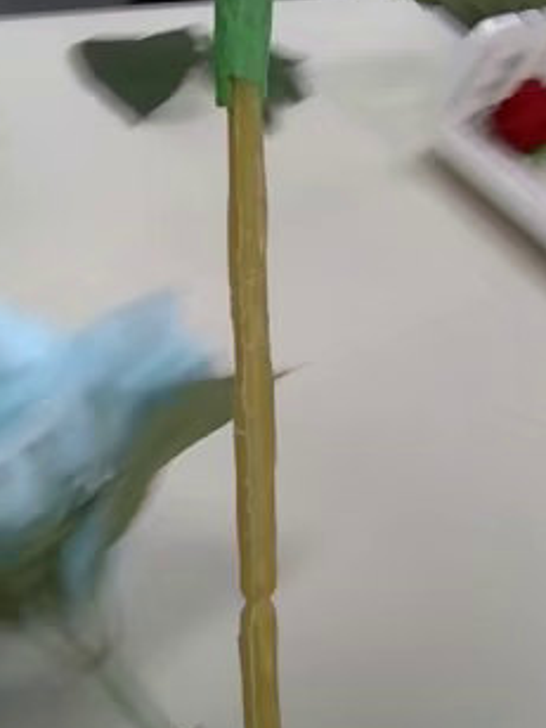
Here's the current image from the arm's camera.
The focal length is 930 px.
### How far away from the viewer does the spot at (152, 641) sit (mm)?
365 mm.

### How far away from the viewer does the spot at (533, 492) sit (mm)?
564 mm.

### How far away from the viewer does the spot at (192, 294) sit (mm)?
529 mm.

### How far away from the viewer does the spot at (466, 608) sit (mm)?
467 mm.

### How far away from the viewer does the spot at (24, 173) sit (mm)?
526 mm.

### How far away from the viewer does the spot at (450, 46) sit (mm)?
1077 mm.

